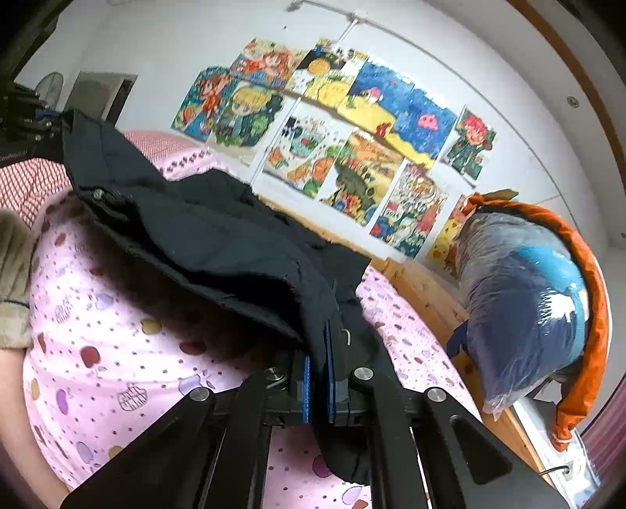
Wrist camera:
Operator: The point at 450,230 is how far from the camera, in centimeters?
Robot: Estimated at 105.2 cm.
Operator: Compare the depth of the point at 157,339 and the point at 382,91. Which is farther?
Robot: The point at 382,91, it's more distant.
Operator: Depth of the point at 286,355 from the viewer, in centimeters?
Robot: Estimated at 8.9 cm.
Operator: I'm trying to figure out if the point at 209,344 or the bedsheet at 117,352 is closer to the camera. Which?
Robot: the bedsheet at 117,352
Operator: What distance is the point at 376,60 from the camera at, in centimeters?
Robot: Maybe 79.7 cm.
